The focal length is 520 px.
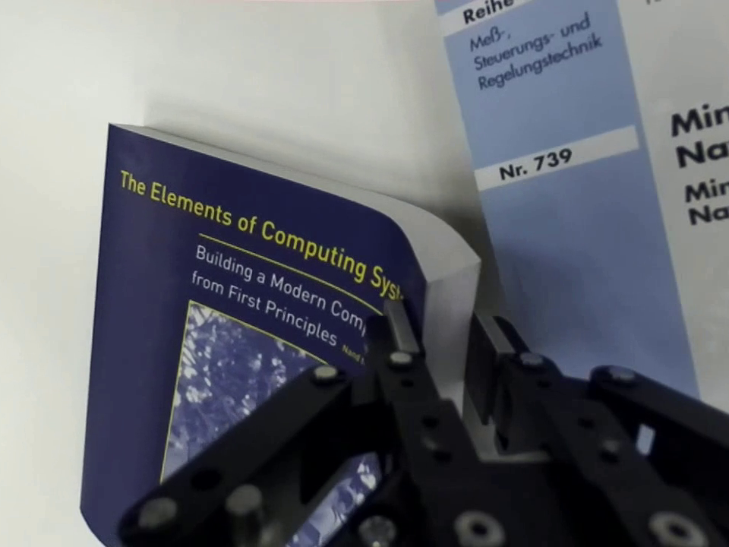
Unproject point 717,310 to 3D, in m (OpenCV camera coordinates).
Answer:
(0.089, 0.009, 0.138)

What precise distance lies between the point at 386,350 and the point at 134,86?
19.3 centimetres

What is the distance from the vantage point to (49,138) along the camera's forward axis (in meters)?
0.276

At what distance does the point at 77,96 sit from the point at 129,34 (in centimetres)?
4.8

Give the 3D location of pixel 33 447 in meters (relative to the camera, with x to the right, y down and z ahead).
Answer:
(-0.221, 0.116, 0.334)

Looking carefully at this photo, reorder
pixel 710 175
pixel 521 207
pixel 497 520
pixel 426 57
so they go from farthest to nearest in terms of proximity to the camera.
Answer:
pixel 426 57 > pixel 521 207 > pixel 710 175 > pixel 497 520

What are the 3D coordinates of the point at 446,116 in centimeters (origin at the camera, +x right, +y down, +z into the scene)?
(2.9, -5.6, 18.7)

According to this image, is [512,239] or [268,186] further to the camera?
[268,186]

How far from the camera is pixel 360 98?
20.0cm

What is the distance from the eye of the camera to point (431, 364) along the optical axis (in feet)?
0.511

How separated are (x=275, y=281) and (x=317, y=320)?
0.075 ft

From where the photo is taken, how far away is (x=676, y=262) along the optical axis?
14.0cm

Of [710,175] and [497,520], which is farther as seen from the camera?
[710,175]

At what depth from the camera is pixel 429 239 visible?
16.3cm

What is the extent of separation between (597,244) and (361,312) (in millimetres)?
75

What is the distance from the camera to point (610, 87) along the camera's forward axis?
0.458ft

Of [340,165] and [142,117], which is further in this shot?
[142,117]

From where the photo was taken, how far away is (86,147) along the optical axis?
0.265 metres

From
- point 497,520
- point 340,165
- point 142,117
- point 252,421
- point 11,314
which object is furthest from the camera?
point 11,314

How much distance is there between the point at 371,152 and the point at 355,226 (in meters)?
0.041

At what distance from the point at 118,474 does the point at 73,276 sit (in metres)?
0.112

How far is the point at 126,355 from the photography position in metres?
0.241

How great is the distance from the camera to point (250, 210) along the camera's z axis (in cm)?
19.6
